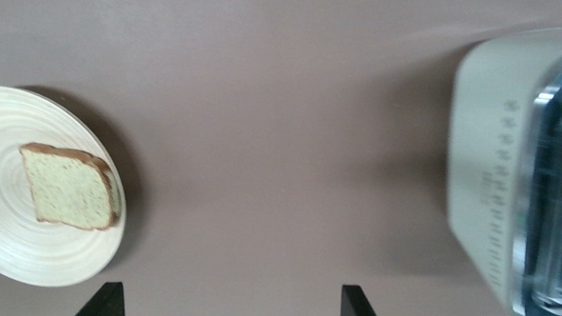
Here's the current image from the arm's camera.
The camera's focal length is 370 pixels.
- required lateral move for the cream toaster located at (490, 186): right
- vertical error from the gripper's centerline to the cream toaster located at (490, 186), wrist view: up 0.7 inches
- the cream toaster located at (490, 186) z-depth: 12.6 inches
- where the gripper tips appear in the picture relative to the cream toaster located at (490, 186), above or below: below
